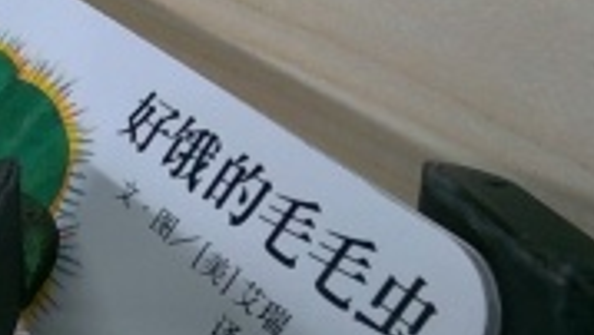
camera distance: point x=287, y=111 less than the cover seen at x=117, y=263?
nope
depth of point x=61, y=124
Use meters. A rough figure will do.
Approximately 0.11 meters.
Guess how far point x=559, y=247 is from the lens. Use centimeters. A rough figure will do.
Somewhere near 8 centimeters.
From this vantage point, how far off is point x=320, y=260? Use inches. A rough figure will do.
Maybe 3 inches.
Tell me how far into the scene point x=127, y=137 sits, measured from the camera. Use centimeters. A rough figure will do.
Approximately 10 centimeters.
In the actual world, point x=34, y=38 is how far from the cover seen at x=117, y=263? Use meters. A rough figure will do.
About 0.05 meters apart.
